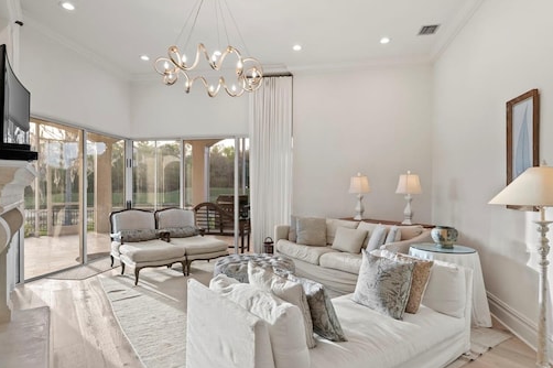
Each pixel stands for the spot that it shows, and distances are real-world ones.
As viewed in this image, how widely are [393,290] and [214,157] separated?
185 inches

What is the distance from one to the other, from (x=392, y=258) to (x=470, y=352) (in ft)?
3.19

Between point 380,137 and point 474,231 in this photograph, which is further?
point 380,137

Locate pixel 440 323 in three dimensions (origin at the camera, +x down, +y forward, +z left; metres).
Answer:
(0.93, 2.17, -1.09)

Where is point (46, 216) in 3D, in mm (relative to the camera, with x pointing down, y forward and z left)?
(468, 4868, 3265)

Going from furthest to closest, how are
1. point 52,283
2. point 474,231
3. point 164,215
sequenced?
1. point 164,215
2. point 52,283
3. point 474,231

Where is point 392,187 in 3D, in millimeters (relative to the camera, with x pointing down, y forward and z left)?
(66, 5334, -1891)

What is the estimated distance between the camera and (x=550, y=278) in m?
2.39

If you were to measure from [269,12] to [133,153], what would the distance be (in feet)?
12.9

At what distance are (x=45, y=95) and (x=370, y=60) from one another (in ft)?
15.4

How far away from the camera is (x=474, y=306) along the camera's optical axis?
9.83 ft

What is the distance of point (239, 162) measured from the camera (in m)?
6.16

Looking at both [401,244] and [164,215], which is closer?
[401,244]

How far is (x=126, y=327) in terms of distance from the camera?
3.03 m

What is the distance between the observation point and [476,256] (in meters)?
3.03

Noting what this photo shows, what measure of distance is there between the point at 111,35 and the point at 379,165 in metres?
4.36

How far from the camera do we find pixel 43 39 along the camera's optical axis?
4530 mm

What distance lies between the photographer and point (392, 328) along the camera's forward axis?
2.01 m

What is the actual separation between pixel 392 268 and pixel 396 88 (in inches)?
152

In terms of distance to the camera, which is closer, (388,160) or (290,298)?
(290,298)

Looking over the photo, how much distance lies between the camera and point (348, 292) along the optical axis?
3844 millimetres

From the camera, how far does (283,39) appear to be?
4.72m

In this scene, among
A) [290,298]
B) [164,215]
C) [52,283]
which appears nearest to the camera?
[290,298]
